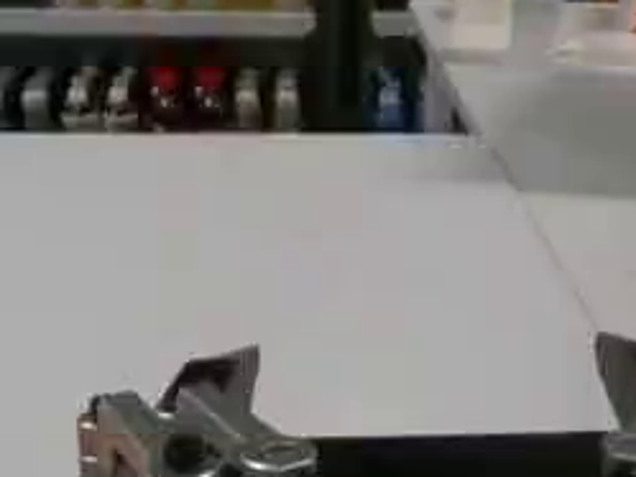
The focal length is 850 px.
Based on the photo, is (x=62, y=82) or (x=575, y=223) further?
(x=62, y=82)

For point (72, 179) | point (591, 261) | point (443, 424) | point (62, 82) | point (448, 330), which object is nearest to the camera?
point (443, 424)

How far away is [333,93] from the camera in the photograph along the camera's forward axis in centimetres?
140.0

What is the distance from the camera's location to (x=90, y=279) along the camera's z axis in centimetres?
54.7

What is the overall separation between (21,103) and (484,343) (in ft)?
4.027

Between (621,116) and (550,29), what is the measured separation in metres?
0.183

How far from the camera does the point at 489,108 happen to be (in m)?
0.842

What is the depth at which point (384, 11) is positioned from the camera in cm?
138.9

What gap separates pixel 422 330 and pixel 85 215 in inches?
10.54

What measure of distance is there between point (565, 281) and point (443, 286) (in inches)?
3.24

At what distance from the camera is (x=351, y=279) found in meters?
0.546

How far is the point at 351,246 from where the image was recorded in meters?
0.585

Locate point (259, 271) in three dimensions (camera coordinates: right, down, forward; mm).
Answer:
(-36, 20, 553)

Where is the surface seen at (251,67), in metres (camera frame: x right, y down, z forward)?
(-0.122, -0.325, 1.611)

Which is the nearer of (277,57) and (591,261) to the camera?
(591,261)

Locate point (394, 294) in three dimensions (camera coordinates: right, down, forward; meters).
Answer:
(0.049, 0.035, 0.530)

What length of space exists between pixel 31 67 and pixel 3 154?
987mm

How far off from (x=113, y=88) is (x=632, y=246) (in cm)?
113.5

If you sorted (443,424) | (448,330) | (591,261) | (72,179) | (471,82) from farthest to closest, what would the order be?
1. (471,82)
2. (72,179)
3. (591,261)
4. (448,330)
5. (443,424)

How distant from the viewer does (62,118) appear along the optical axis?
150.9cm

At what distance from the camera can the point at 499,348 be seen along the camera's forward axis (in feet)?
1.571

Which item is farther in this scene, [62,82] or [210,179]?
[62,82]

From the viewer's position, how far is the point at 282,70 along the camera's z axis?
1612 mm
